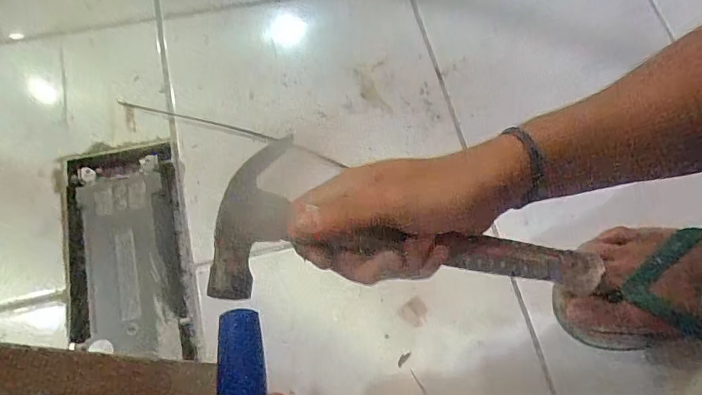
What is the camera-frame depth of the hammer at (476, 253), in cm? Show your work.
Edge pixels: (209, 268), (604, 263)
Real size across the line of sight ≈ 25.2 cm
Size in pixels = √((604 − 209)² + (268 − 263)²) = 395 px
Focal length ≈ 460 px
Depth = focal length × real size ÷ size in pixels = 460 × 25.2 ÷ 395 = 29.3 cm
